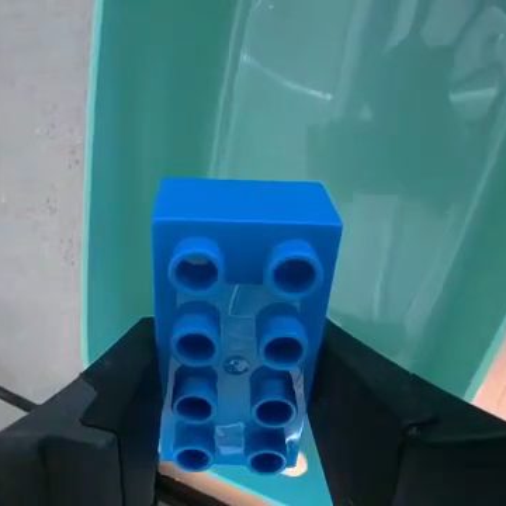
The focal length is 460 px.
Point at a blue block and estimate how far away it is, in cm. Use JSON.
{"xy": [246, 234], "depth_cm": 7.6}
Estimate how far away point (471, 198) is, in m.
0.181
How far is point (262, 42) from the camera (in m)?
0.191
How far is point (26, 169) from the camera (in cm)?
128.4
